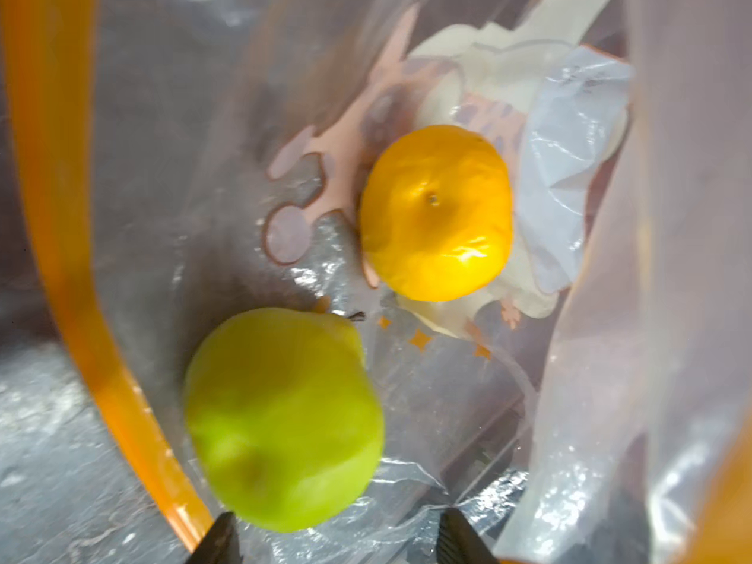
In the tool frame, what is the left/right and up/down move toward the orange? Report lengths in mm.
Move 43 millimetres right and 43 millimetres up to align with the orange.
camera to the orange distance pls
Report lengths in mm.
Depth: 175 millimetres.
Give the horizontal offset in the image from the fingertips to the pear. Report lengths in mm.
18 millimetres left, approximately.
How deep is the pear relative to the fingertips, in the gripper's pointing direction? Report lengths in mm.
About 37 millimetres along the axis.
